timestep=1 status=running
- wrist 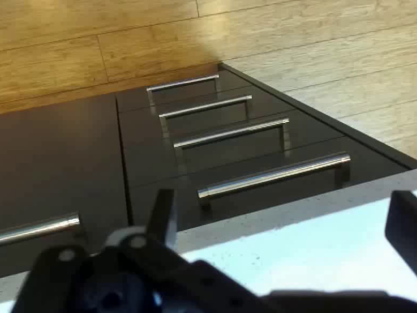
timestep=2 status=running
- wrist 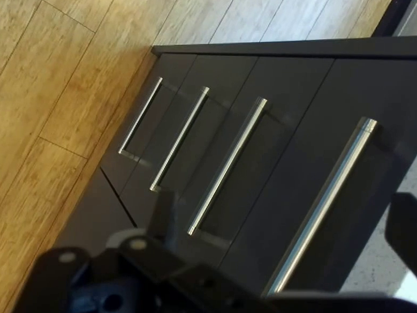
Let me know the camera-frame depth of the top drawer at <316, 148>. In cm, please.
about 37.9 cm
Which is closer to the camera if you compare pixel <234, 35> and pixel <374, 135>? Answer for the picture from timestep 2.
pixel <374, 135>
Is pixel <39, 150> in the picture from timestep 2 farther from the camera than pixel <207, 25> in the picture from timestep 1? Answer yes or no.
no
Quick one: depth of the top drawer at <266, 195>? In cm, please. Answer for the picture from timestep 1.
about 43.3 cm
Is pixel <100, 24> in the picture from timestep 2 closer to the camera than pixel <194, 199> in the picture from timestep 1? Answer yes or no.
no
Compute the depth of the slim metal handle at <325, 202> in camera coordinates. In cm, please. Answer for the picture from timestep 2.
about 30.0 cm
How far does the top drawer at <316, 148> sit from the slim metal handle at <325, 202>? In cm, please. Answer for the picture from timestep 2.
about 9.1 cm
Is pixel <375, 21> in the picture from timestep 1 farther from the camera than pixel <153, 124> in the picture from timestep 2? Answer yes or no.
yes
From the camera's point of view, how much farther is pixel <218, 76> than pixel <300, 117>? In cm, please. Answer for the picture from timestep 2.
about 21.8 cm
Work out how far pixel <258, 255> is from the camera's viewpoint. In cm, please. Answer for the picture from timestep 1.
about 35.2 cm
